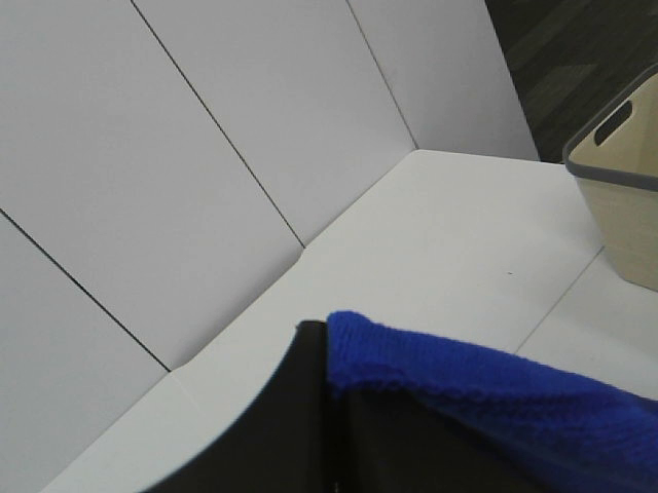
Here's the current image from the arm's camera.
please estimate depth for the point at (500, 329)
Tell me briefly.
About 0.628 meters from the camera.
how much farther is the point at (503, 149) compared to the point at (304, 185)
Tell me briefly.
Just about 0.284 meters.
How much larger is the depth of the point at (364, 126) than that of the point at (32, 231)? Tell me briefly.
Estimated 0.261 meters.
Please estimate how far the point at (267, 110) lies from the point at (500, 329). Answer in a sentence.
The distance is about 0.514 meters.
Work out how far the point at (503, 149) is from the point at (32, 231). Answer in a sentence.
I get 0.993 meters.
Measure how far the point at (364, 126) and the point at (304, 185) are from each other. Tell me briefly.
Around 0.173 meters, point to point.
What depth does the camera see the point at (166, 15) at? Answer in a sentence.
I'd say 0.761 meters.
